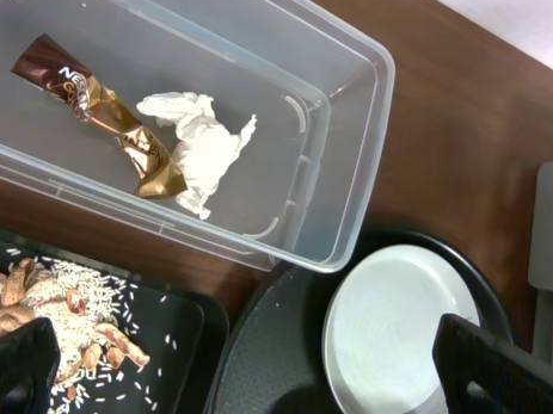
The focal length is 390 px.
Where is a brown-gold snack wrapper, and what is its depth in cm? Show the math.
Pixel: (48, 67)
Endpoints: (28, 48), (177, 194)
Size in pixels = sqrt((177 - 28)^2 + (194 - 48)^2) = 209 px
Actual size ≈ 14.6 cm
Distance = focal length * actual size / size in pixels = 390 * 14.6 / 209 = 27.2 cm
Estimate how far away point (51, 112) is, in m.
0.312
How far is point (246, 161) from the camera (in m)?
0.362
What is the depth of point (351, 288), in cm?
37.9
